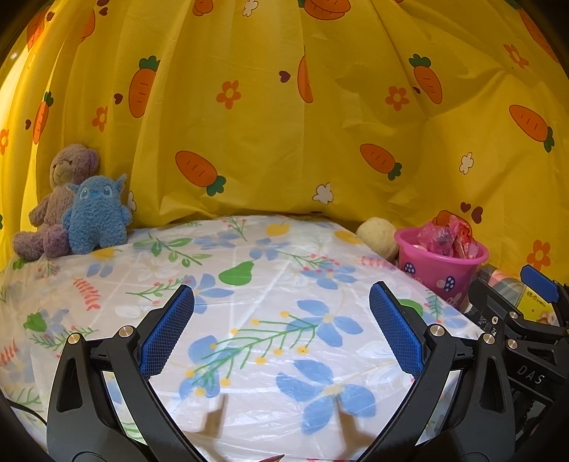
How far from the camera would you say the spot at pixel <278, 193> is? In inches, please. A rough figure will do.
23 in.

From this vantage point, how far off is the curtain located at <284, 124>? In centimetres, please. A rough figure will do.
48 cm.

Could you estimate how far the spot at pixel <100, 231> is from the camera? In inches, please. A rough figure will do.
15 in.

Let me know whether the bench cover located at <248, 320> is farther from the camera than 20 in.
No.

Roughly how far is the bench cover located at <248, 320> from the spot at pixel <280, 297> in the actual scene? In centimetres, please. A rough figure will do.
7 cm.

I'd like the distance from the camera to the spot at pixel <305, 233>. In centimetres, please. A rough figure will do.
54 cm.

